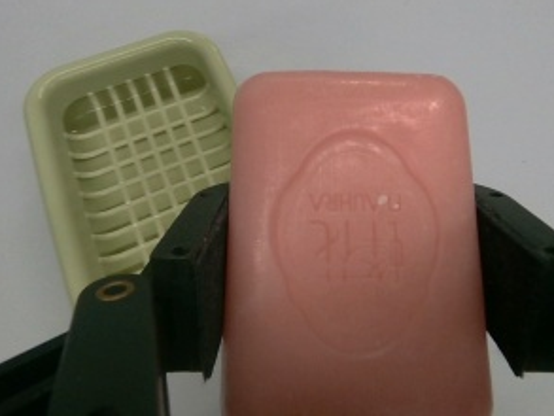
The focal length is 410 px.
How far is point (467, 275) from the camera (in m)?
0.080
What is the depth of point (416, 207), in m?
0.080
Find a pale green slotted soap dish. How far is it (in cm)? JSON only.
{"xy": [127, 110], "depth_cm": 18.5}
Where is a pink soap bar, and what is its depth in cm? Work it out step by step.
Position in the image: (356, 328)
Opposite edges: (229, 243), (475, 243)
Apparent size = 475 - 229 = 246 px
Actual size ≈ 4.8 cm
Depth = focal length · actual size / apparent size = 410 · 4.8 / 246 = 8.0 cm
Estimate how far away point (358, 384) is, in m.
0.074
